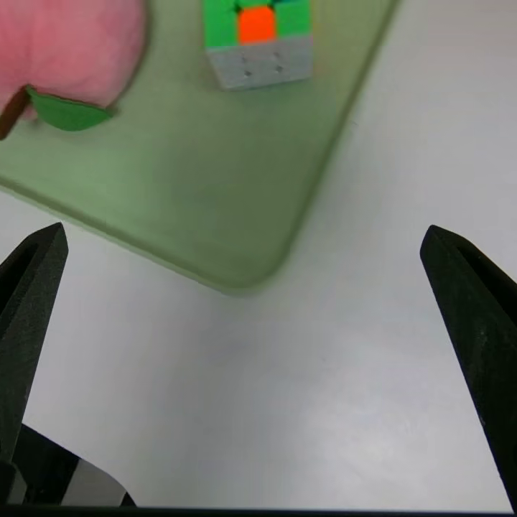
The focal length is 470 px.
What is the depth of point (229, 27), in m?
0.235
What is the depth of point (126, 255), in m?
0.305
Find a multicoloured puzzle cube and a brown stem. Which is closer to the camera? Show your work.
Multicoloured puzzle cube: at (257, 29), depth ≈ 23.2 cm
Brown stem: at (21, 99), depth ≈ 26.4 cm
Compare the depths: 23.2 < 26.4
Closer to the camera: multicoloured puzzle cube
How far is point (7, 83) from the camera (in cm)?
26.0
